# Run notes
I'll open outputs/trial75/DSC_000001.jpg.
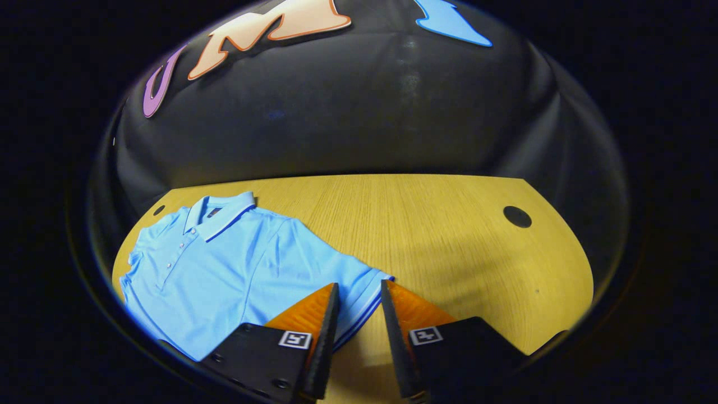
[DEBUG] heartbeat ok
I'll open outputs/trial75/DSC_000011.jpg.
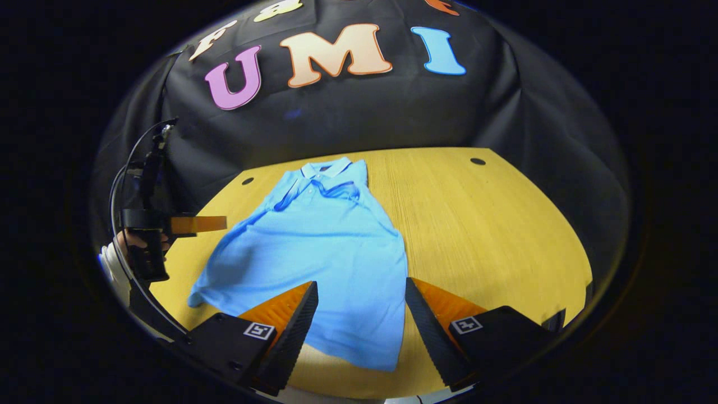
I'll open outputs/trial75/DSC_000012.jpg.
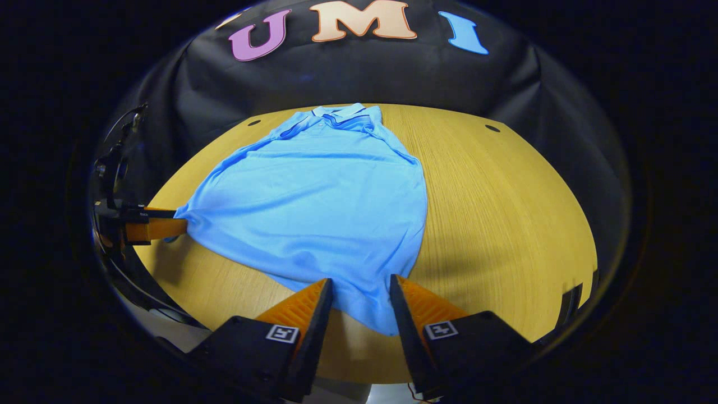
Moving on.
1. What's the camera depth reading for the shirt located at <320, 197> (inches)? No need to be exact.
8 inches, roughly.
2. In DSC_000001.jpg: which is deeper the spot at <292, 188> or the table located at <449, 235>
The spot at <292, 188> is the more distant one.
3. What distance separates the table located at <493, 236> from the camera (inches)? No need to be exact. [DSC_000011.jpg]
Roughly 9 inches from the viewpoint.
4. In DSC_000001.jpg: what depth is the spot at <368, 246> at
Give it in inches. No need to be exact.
8 inches.
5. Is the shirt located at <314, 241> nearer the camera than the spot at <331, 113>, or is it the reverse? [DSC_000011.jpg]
The shirt located at <314, 241> is closer.
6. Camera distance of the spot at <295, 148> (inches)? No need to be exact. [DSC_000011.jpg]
It's about 25 inches away.
